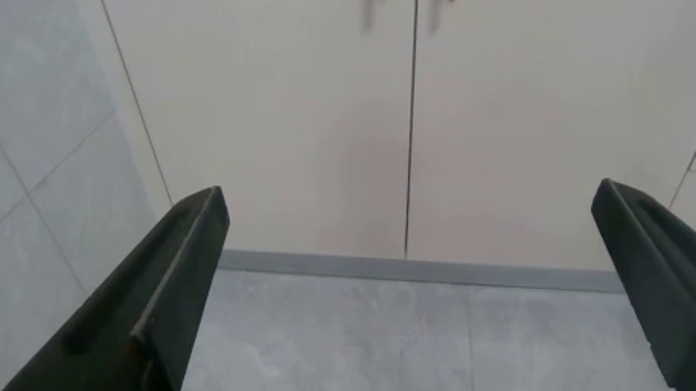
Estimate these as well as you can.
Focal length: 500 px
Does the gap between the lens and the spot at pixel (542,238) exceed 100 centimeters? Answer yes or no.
No.

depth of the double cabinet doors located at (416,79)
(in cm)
About 64.8 centimeters.

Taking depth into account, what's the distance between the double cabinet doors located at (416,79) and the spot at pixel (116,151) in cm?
About 44.1 centimeters.

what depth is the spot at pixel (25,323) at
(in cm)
About 57.9 centimeters.

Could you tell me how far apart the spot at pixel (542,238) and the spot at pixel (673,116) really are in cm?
About 25.9 centimeters.

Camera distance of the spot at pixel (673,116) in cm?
About 62.5 centimeters.

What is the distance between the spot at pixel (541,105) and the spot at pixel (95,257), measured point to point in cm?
About 64.1 centimeters.

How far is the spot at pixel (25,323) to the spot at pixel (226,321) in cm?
About 36.1 centimeters.

